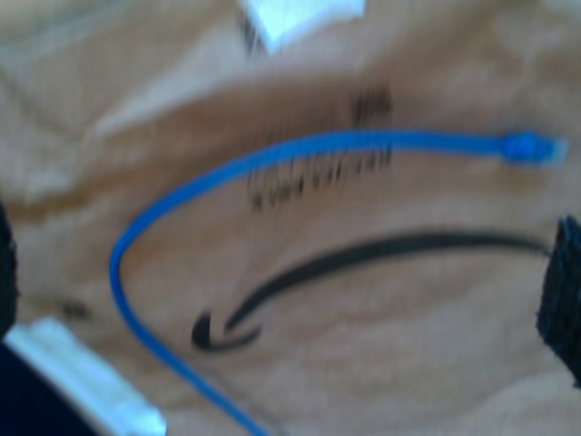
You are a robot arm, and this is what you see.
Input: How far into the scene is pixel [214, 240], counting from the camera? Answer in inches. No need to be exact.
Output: Approximately 16 inches.
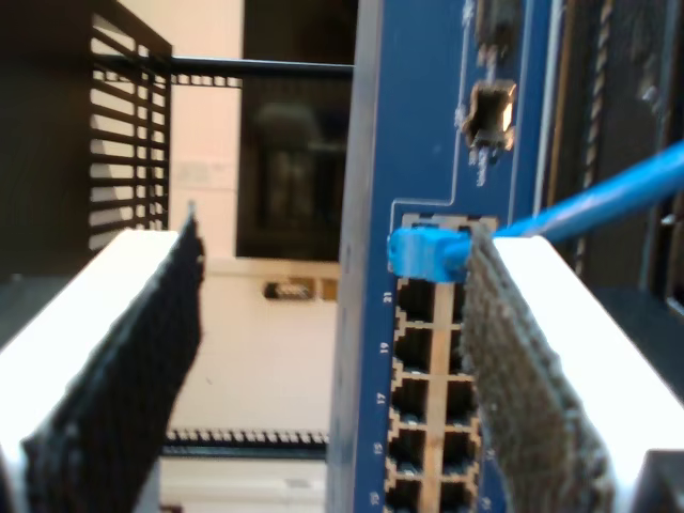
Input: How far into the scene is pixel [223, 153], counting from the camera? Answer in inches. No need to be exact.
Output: Approximately 44 inches.
